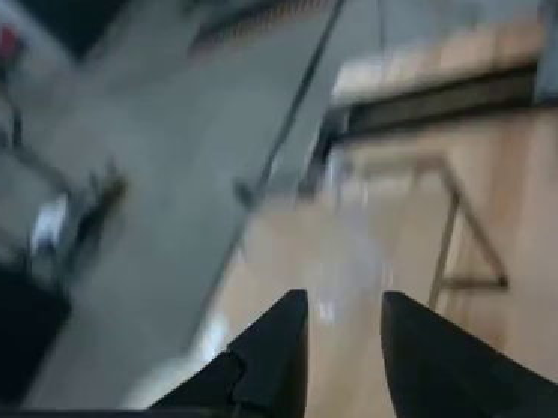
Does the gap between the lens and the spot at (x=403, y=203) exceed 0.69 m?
No
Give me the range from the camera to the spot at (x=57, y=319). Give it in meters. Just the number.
2.47
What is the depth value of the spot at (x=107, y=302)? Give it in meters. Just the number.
2.21
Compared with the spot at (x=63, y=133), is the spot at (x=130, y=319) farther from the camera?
No
